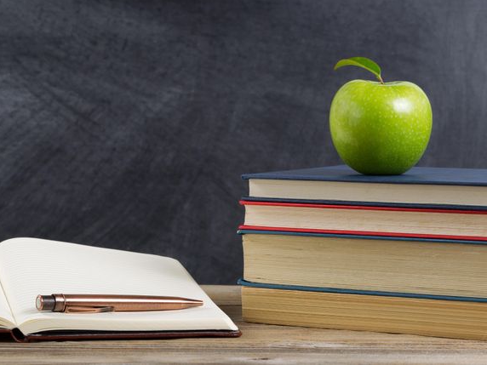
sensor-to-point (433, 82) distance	135cm
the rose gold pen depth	93cm
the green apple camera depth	98cm
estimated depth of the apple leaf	102cm
